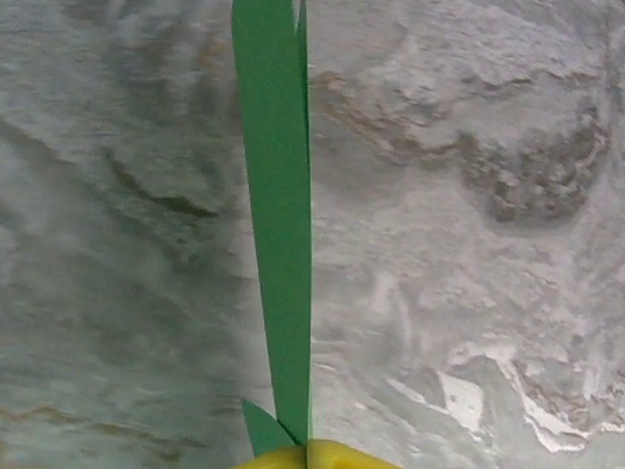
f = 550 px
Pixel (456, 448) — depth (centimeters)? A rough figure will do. Its depth is about 24 cm.
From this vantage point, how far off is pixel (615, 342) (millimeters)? Roughly 311 mm from the viewpoint.
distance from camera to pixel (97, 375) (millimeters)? It's 161 mm away.
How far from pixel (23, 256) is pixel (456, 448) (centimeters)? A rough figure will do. It's about 19 cm.
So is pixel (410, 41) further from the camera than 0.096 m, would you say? yes
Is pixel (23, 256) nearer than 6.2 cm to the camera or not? no
